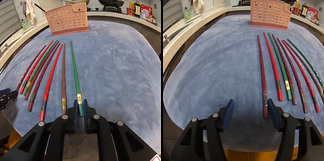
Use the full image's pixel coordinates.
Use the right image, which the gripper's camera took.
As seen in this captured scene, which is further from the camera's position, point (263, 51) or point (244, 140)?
point (263, 51)

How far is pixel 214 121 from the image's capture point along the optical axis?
0.219ft

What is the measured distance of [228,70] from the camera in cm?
15.4

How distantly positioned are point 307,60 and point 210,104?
0.909 feet

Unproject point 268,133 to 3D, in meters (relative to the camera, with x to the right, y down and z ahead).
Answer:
(0.038, 0.084, 0.094)

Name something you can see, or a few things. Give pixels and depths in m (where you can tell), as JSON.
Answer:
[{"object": "dish soap bottle", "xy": [187, 13]}, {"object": "blue cloth", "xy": [213, 74], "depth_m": 0.152}, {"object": "dark red chopstick", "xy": [263, 76], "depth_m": 0.143}, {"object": "pink perforated holder", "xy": [270, 14]}]

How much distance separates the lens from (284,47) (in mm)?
193

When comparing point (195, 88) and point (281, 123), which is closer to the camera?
point (281, 123)

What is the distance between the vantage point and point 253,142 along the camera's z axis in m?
0.089

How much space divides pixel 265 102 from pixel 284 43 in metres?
0.201

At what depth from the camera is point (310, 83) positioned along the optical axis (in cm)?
12.6

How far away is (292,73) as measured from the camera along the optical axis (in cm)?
14.6

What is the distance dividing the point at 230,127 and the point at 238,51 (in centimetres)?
16.7

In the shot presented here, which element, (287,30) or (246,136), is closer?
(246,136)

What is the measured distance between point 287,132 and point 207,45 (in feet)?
0.909

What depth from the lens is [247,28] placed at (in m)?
0.258

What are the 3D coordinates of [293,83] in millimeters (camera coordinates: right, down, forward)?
(103, 7, 134)

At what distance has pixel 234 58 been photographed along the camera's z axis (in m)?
0.169
